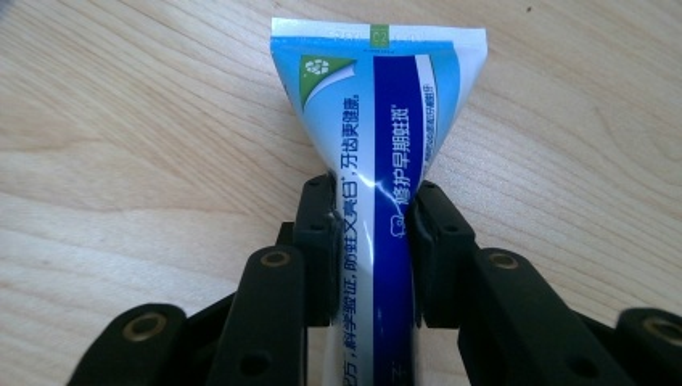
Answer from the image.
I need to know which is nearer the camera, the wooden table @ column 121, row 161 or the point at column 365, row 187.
The point at column 365, row 187 is closer to the camera.
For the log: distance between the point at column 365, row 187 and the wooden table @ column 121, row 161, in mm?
Just about 88mm.
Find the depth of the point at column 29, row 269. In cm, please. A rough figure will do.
It's 11cm away.
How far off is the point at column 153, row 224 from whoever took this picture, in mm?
Depth: 117mm.
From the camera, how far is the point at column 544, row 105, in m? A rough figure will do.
Roughly 0.13m from the viewpoint.
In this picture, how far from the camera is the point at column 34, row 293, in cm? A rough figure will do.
It's 11cm away.
